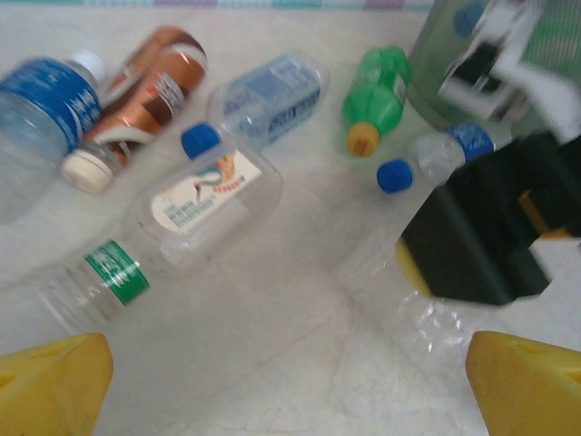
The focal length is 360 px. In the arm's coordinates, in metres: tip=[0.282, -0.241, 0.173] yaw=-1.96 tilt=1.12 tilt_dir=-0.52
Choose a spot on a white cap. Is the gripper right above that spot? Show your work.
White cap: at (85, 172)
Where the gripper would land: (225, 428)
Gap right in the picture ≈ -0.118 m
Gap up in the picture ≈ 0.156 m
Picture right, in the arm's axes = (cos(yaw), sin(yaw)) = (cos(-1.96), sin(-1.96)) = (-0.379, -0.925)
Picture up, in the arm's axes = (-sin(yaw), cos(yaw)) = (0.925, -0.379)
Move = gap right * picture right + gap up * picture up = -0.118 * (-0.379, -0.925) + 0.156 * (0.925, -0.379) = (0.189, 0.050) m
Target = tip + move = (0.282, -0.241) + (0.189, 0.050) = (0.471, -0.191) m
Distance to move = sqrt(0.189^2 + 0.050^2) = 0.196 m
Lined up (within 0.02 m)? 0.196 >= 0.02, so no
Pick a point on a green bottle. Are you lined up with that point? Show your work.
Green bottle: at (374, 102)
Where the gripper would land: (225, 428)
Gap right in the picture ≈ 0.111 m
Gap up in the picture ≈ 0.266 m
Picture right, in the arm's axes = (cos(yaw), sin(yaw)) = (cos(-1.96), sin(-1.96)) = (-0.379, -0.925)
Picture up, in the arm's axes = (-sin(yaw), cos(yaw)) = (0.925, -0.379)
Move = gap right * picture right + gap up * picture up = 0.111 * (-0.379, -0.925) + 0.266 * (0.925, -0.379) = (0.204, -0.203) m
Target = tip + move = (0.282, -0.241) + (0.204, -0.203) = (0.486, -0.444) m
Distance to move = sqrt(0.204^2 + (-0.203)^2) = 0.288 m
Lined up (within 0.02 m)? 0.288 >= 0.02, so no
